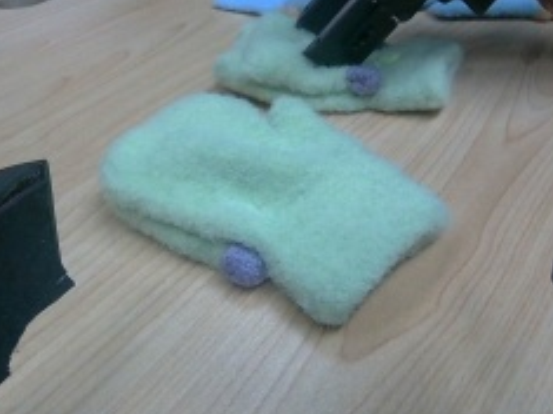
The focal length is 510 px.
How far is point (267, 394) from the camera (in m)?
0.135
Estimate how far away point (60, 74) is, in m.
0.303
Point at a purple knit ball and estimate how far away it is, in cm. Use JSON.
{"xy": [243, 264], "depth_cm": 15.8}
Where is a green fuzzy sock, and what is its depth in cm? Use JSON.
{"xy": [260, 194], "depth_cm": 17.1}
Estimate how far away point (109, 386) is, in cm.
14.0
